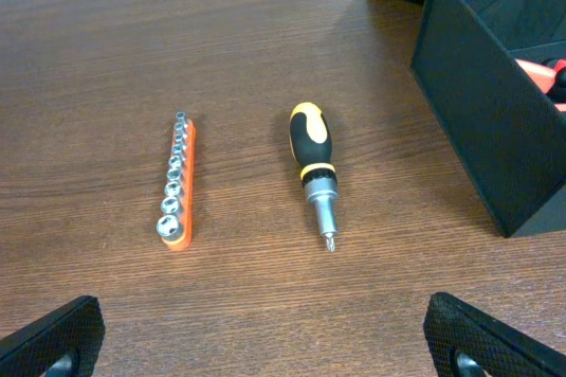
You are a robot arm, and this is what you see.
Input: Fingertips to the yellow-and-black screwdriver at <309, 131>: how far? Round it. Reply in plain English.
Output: The separation between the fingertips and the yellow-and-black screwdriver at <309, 131> measures 17 cm.
